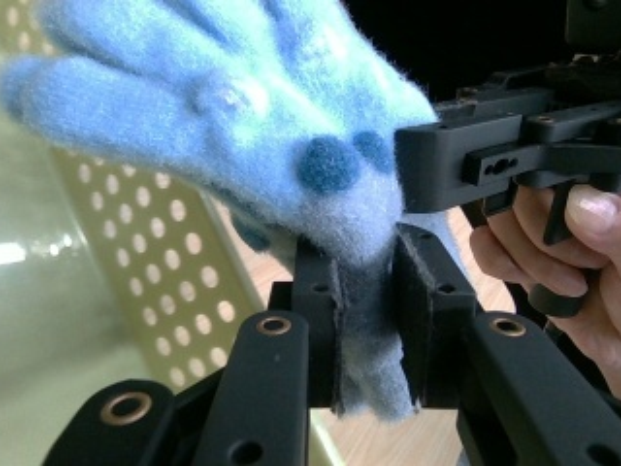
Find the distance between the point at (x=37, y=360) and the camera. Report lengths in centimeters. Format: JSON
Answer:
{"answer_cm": 18}
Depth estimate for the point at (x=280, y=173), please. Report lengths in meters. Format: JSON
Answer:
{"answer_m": 0.08}
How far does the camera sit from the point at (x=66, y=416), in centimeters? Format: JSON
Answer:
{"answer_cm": 18}
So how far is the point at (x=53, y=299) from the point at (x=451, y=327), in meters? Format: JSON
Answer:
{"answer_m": 0.19}
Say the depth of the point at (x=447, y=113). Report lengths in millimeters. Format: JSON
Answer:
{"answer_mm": 132}
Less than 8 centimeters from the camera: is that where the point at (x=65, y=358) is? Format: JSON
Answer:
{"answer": false}
